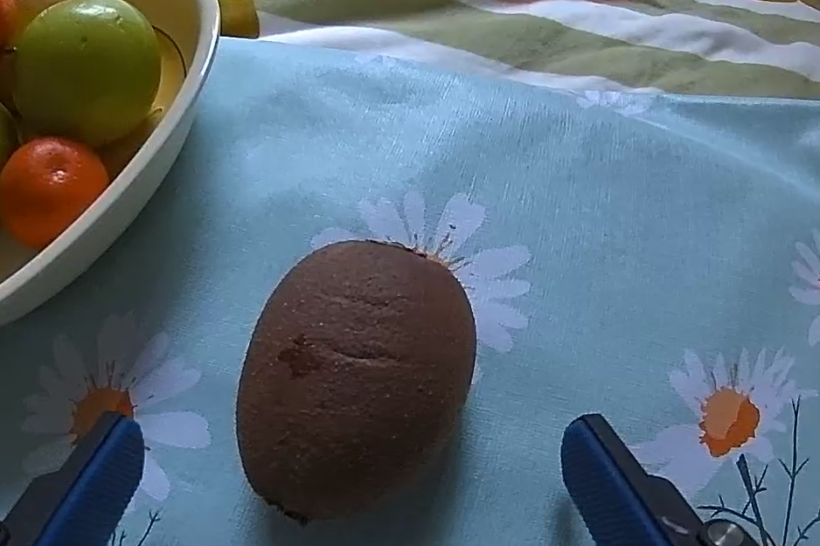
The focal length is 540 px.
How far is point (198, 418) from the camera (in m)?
0.14
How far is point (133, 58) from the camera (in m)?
0.15
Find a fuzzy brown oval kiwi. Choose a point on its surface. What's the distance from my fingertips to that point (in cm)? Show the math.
Where the fingertips would meet: pixel (353, 421), depth ≈ 12.9 cm
Fuzzy brown oval kiwi: pixel (354, 379), depth ≈ 10.1 cm
Ahead = object depth - fingertip depth = 10.1 - 12.9 = -2.8 cm
Right of the fingertips ≈ 0.0 cm
Down from the fingertips ≈ -1.6 cm
Total distance = √(ahead² + right² + down²) = √((-2.8)² + 0.0² + (-1.6)²) = 3.2 cm
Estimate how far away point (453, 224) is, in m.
0.16
